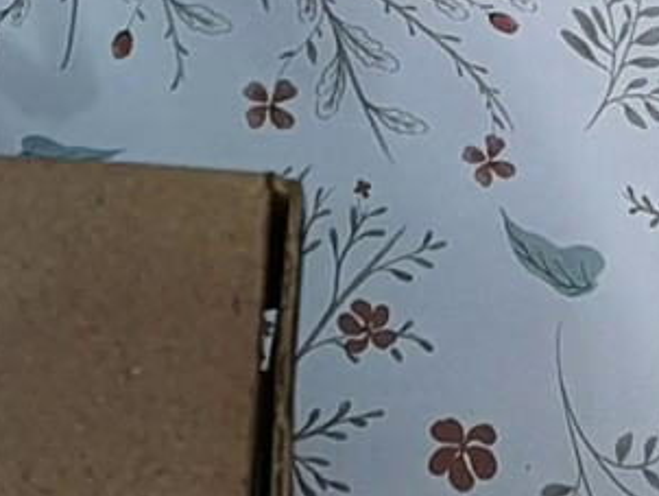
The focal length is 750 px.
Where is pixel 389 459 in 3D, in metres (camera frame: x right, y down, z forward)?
(0.014, 0.047, 0.161)

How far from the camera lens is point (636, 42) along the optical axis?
18.5 cm

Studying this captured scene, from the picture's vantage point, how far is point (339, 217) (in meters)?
0.172

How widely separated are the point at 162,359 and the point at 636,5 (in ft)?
0.580

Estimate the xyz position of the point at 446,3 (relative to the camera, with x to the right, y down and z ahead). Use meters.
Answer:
(0.031, -0.063, 0.185)

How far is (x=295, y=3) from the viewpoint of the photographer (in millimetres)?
184

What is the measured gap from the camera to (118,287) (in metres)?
0.066

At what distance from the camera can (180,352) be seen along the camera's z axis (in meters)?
0.064

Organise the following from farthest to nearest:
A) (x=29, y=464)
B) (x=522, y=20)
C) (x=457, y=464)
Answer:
1. (x=522, y=20)
2. (x=457, y=464)
3. (x=29, y=464)

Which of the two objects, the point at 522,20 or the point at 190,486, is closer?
the point at 190,486

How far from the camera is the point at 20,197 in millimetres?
69

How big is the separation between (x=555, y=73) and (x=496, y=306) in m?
0.062

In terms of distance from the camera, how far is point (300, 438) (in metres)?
0.161

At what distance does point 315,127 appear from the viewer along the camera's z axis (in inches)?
6.96

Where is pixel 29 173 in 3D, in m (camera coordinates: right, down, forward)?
(-0.030, -0.007, 0.070)

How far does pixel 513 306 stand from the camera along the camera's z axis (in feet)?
0.555

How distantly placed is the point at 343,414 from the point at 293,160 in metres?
0.060

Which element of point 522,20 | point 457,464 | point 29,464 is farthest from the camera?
point 522,20

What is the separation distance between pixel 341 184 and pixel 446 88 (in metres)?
0.036

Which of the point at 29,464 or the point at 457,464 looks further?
the point at 457,464

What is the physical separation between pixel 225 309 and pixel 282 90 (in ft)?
0.396

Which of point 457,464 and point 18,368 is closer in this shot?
point 18,368

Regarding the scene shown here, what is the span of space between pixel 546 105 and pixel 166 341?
0.142 metres
